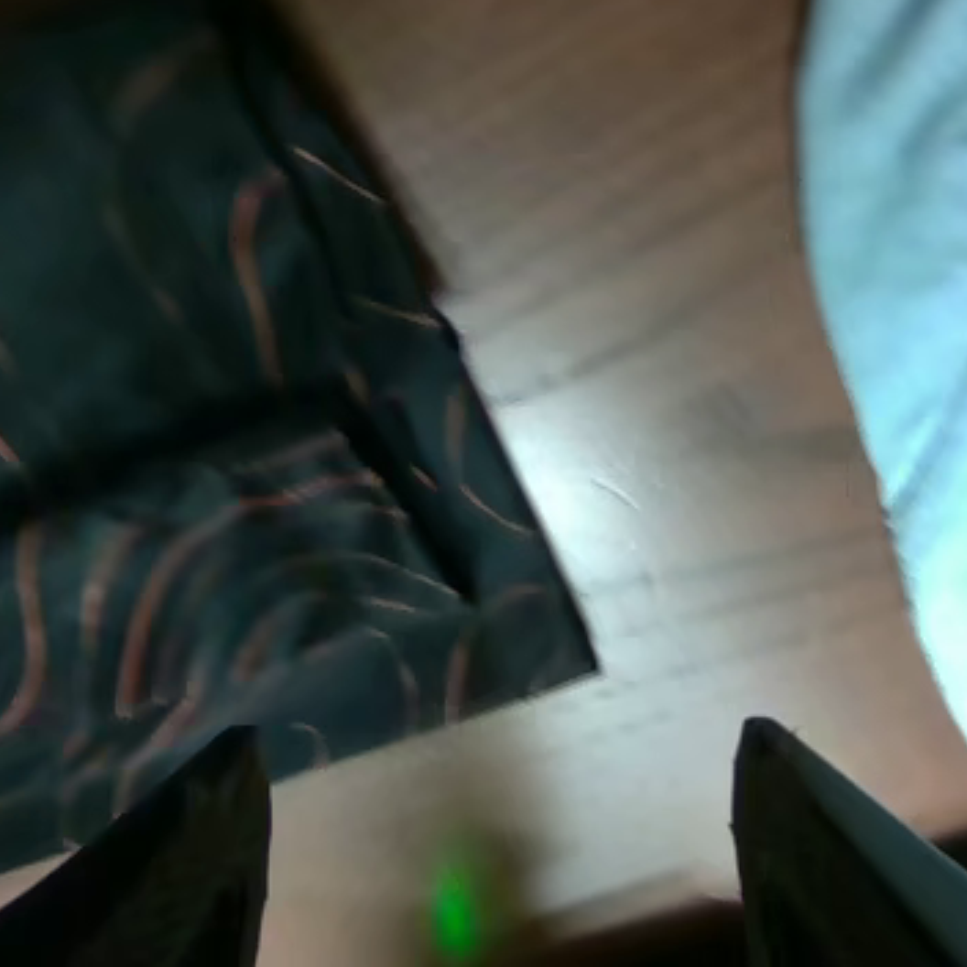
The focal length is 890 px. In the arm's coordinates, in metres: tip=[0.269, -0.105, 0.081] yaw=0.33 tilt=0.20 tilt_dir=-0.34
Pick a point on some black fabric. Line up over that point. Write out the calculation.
Black fabric: pixel (72, 495)
Where the gripper would land: (425, 410)
Gap right in the picture ≈ -0.069 m
Gap up in the picture ≈ -0.016 m
Picture right, in the arm's axes = (cos(yaw), sin(yaw)) = (cos(0.33), sin(0.33)) = (0.946, 0.324)
Picture up, in the arm's axes = (-sin(yaw), cos(yaw)) = (-0.324, 0.946)
Move = gap right · picture right + gap up · picture up = -0.069 · (0.946, 0.324) + (-0.016) · (-0.324, 0.946) = (-0.060, -0.037) m
Target = tip + move = (0.269, -0.105) + (-0.060, -0.037) = (0.209, -0.142) m
Length of the move = √((-0.060)² + (-0.037)²) = 0.070 m
Lined up to begin with (within 0.02 m)? 0.070 ≥ 0.02, so no
